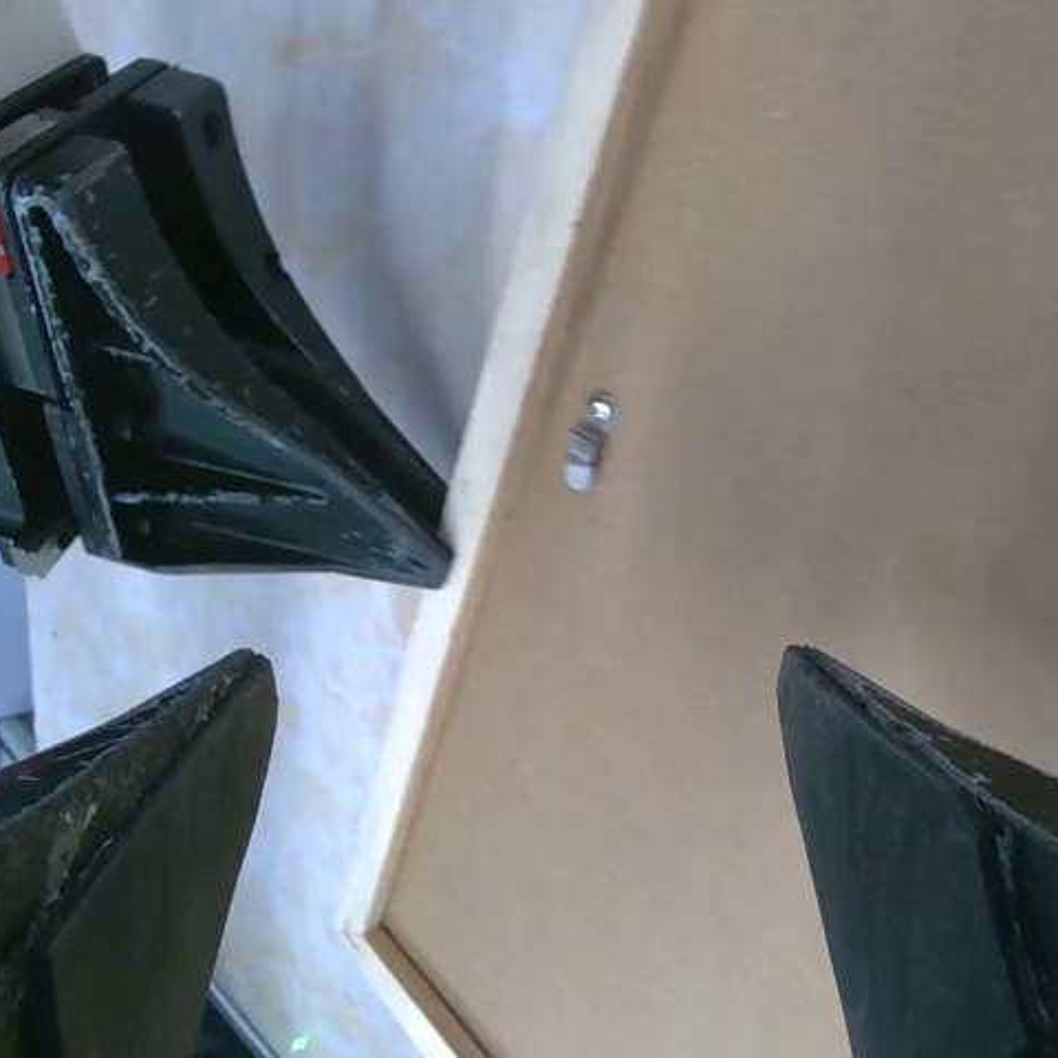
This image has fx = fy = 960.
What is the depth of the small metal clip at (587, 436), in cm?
22.2
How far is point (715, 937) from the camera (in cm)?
22.0
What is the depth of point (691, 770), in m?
0.215
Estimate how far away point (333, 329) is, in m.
0.289
